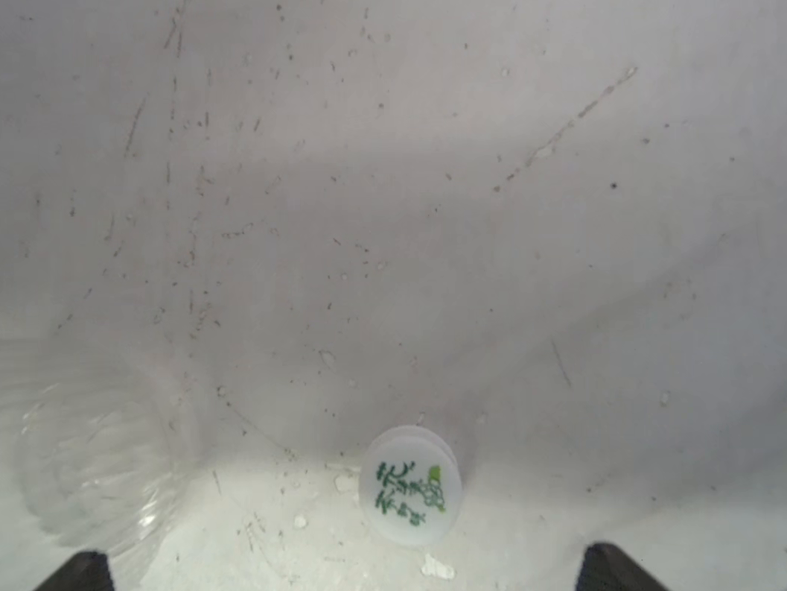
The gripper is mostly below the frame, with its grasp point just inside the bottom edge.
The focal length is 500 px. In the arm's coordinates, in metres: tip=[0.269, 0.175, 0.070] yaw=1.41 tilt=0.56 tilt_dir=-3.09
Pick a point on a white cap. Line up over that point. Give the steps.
White cap: pixel (409, 481)
Spot straight below the gripper: (366, 492)
Gap right in the image: about 0.013 m
Gap up in the image: about 0.004 m
Image right, in the arm's axes = (cos(yaw), sin(yaw)) = (cos(1.41), sin(1.41)) = (0.160, 0.987)
Image up, in the arm's axes = (-sin(yaw), cos(yaw)) = (-0.987, 0.160)
Move = gap right * image right + gap up * image up = 0.013 * (0.160, 0.987) + 0.004 * (-0.987, 0.160) = (-0.002, 0.013) m
New position = tip + move = (0.269, 0.175) + (-0.002, 0.013) = (0.267, 0.188) m
Distance to move = sqrt((-0.002)^2 + 0.013^2) = 0.013 m
Lined up already (within 0.02 m)? 0.013 < 0.02, so yes
